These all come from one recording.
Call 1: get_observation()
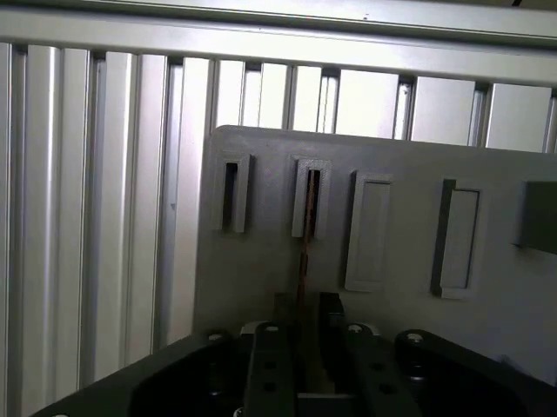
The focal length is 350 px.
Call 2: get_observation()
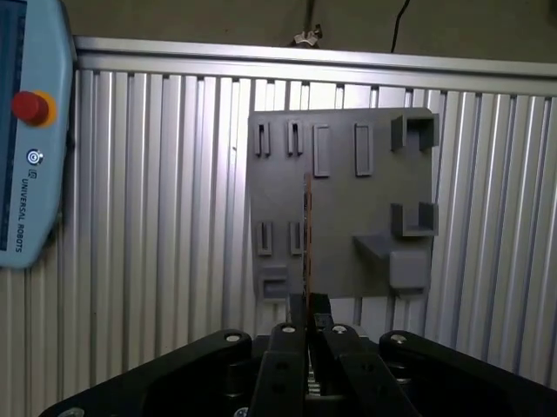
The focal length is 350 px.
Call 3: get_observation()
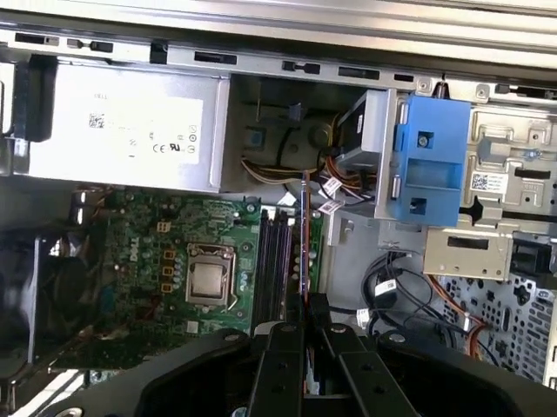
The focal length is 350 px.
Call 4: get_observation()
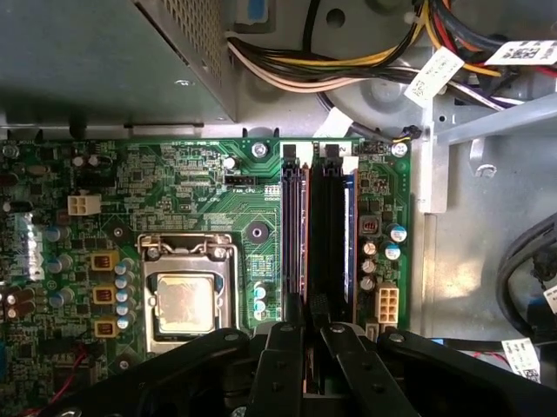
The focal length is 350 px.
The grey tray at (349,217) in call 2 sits 391 millimeters from the camera.
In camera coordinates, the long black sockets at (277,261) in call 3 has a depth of 371 millimeters.
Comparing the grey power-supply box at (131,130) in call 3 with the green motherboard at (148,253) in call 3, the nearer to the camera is the grey power-supply box.
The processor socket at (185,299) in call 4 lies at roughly 182 millimeters from the camera.
